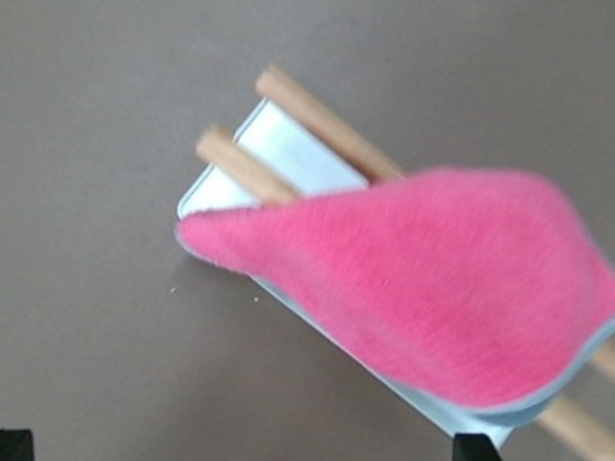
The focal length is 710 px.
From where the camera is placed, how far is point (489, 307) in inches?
11.80

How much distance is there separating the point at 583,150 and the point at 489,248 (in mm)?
192

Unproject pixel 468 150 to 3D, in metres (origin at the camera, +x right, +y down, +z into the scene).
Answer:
(0.100, -0.051, 0.442)

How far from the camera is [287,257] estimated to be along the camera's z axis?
0.296m

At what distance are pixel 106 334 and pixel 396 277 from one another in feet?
0.661

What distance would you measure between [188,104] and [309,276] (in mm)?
173

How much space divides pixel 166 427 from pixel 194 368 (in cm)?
3.7

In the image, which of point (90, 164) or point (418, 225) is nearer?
point (418, 225)

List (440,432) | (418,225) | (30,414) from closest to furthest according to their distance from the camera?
1. (418,225)
2. (30,414)
3. (440,432)

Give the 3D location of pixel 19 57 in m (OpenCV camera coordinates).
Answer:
(-0.172, -0.103, 0.410)

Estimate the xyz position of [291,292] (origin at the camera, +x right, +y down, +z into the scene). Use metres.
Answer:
(-0.007, 0.027, 0.315)

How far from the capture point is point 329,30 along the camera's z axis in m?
0.432

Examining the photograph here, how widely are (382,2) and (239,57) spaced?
0.096 meters

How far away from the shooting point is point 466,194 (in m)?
0.301

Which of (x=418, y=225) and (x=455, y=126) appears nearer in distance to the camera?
(x=418, y=225)

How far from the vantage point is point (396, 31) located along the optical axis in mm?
437

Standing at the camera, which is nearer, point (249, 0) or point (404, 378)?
point (404, 378)

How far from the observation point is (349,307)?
29.8 cm

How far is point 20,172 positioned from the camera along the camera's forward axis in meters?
0.410

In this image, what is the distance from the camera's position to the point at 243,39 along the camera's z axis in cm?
42.6

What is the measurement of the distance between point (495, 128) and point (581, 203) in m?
0.072

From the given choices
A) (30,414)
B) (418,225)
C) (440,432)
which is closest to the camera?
(418,225)

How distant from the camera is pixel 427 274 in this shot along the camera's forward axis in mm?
295
